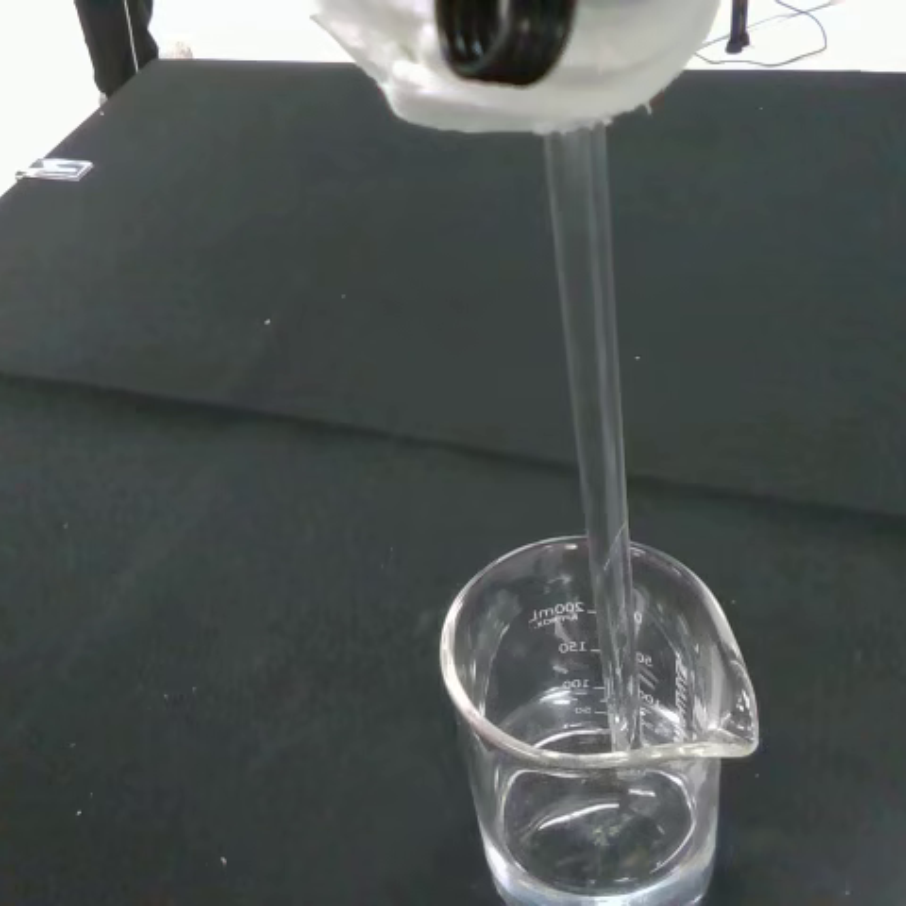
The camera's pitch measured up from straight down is 48°.
